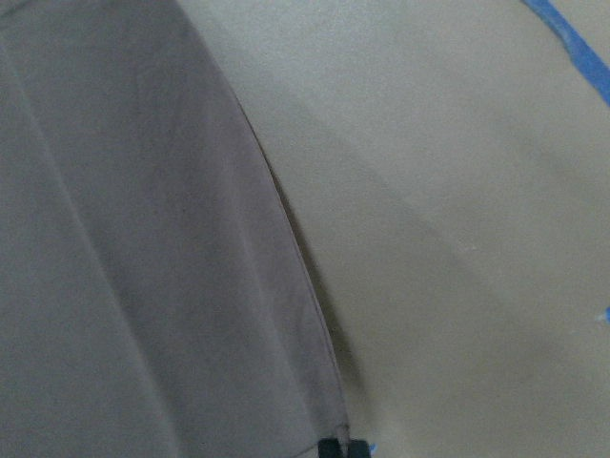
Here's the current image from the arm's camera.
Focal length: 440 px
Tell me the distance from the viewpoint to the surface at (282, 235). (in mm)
222 millimetres
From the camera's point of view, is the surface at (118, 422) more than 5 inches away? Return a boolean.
true
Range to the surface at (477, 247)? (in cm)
20.0 centimetres
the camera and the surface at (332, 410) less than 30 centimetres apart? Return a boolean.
true
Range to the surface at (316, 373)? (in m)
0.204 metres
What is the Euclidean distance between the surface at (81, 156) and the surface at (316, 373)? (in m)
0.183 metres
